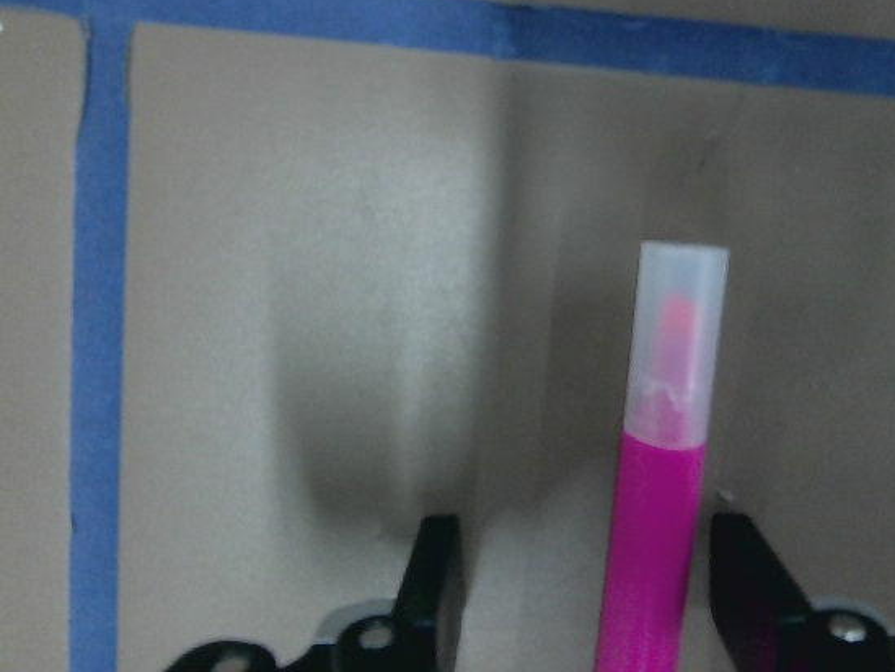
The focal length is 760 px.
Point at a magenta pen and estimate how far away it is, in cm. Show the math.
Position in the image: (678, 305)
Endpoints: (620, 455), (702, 464)
Size in the image = sqrt((702 - 620)**2 + (464 - 455)**2) = 82 px
Real size ~ 1.5 cm
Depth = focal length * real size / size in the image = 760 * 1.5 / 82 = 13.9 cm
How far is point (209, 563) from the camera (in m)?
0.151
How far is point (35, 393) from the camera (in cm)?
14.6
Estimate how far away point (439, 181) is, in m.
0.140
